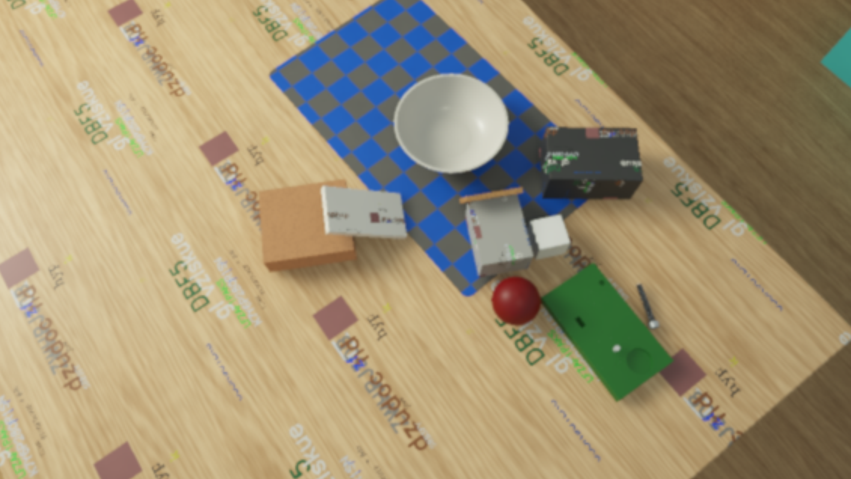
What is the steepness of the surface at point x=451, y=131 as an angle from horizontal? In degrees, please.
0
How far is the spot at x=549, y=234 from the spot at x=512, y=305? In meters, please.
0.10
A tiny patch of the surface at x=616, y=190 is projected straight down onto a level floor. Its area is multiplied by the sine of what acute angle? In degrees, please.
0
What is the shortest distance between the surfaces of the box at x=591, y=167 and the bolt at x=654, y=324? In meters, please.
0.11
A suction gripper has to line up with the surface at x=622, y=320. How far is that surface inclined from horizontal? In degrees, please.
0
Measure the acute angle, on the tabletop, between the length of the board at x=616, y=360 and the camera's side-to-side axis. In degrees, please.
56
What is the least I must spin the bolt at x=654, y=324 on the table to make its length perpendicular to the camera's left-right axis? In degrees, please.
13
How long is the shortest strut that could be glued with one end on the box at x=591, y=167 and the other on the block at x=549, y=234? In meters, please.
0.04
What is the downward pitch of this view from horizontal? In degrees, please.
69
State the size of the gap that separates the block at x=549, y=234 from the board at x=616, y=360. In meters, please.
0.03
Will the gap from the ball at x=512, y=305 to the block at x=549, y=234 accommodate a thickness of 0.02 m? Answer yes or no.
yes
